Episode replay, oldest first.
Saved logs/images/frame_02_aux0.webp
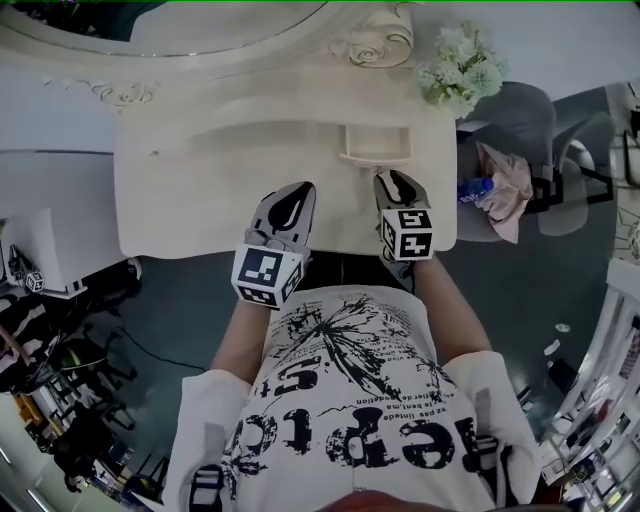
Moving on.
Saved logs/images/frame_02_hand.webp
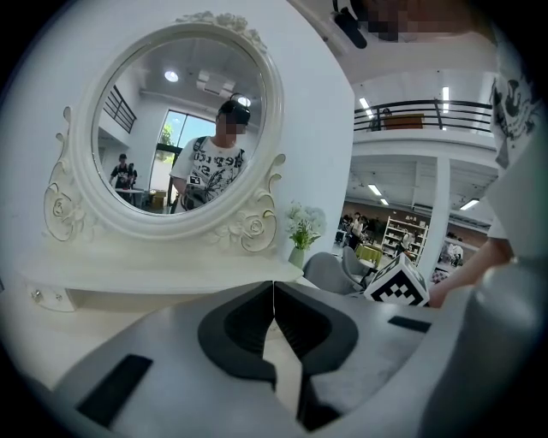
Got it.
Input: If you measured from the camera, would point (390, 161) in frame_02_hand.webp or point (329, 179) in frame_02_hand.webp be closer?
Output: point (329, 179) in frame_02_hand.webp
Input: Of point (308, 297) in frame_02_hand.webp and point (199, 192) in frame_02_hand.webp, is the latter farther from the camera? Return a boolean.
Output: true
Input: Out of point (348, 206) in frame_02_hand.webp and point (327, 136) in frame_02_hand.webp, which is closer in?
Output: point (327, 136) in frame_02_hand.webp
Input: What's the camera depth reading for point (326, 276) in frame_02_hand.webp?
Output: 0.697 m
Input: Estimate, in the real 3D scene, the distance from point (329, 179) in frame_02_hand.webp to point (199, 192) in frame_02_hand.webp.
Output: 0.585 m
